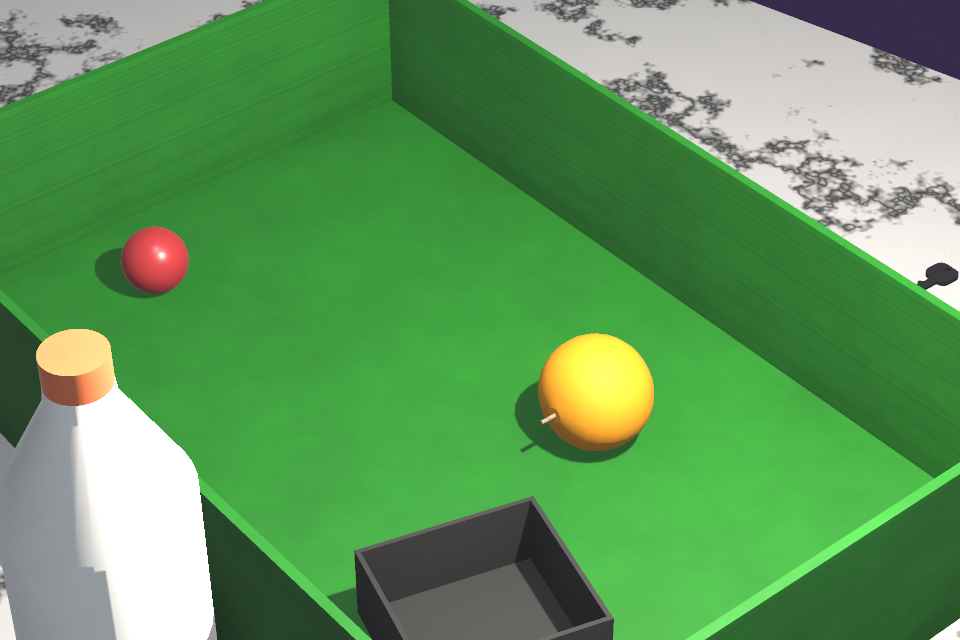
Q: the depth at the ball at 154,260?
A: ~1.41 m
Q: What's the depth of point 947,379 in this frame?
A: ~1.26 m
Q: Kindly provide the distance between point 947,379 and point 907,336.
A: ~0.03 m
